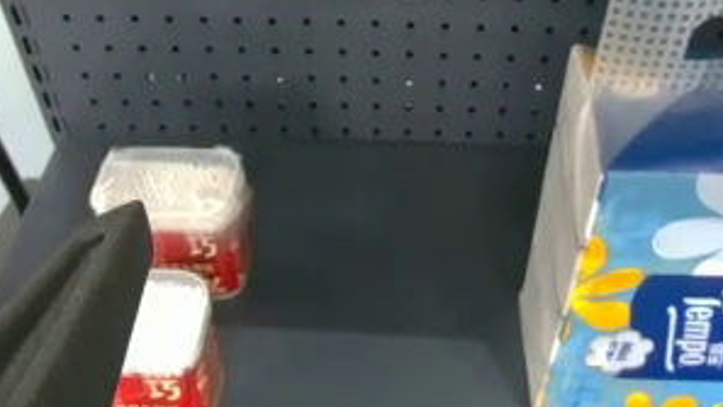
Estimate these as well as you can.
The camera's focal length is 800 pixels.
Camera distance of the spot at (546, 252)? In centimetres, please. 44.4 centimetres
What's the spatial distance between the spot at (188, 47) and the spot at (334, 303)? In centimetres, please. 22.5 centimetres
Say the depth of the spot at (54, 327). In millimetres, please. 98 millimetres
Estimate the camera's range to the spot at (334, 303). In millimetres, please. 528 millimetres
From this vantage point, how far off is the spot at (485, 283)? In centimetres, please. 54.0 centimetres
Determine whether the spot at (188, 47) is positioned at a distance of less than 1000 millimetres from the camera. yep
